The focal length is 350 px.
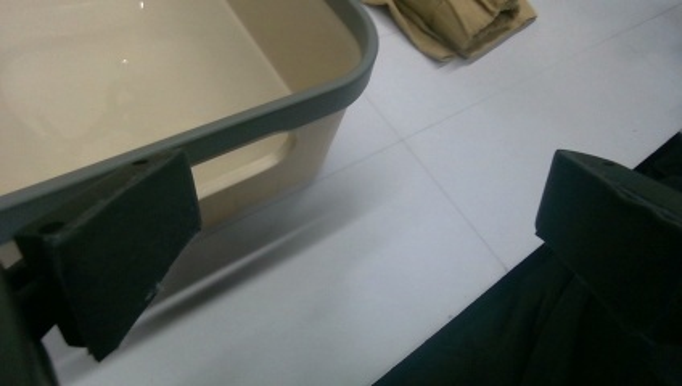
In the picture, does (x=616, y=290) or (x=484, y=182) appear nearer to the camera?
(x=616, y=290)

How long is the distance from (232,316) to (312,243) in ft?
0.179

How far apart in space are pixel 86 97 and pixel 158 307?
0.444ft

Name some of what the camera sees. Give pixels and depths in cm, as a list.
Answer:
- garment [459,24]: 27.3 cm

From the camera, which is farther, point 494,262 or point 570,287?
point 570,287

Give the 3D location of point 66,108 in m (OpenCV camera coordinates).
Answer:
(-0.157, -0.049, 0.199)

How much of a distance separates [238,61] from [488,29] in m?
0.211

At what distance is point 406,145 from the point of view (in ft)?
0.787

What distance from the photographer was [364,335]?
175 millimetres

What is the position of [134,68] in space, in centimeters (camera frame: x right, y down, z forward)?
(-13.2, -8.0, 22.1)

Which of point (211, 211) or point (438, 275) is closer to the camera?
point (211, 211)

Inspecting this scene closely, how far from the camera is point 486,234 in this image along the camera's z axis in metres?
0.219

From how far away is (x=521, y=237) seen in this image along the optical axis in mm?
223

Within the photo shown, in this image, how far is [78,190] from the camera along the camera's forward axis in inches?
3.28

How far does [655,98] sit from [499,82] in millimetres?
165

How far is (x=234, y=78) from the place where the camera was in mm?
234

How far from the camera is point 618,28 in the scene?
0.371 metres

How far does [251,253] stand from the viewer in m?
0.183
